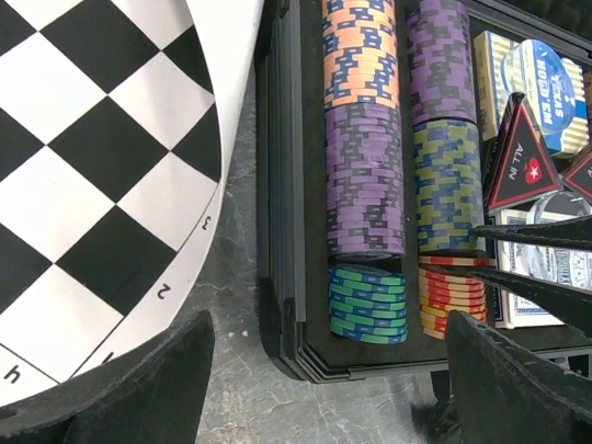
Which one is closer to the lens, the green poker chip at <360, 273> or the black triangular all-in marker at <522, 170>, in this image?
The green poker chip
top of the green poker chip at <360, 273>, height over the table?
Approximately 68 millimeters
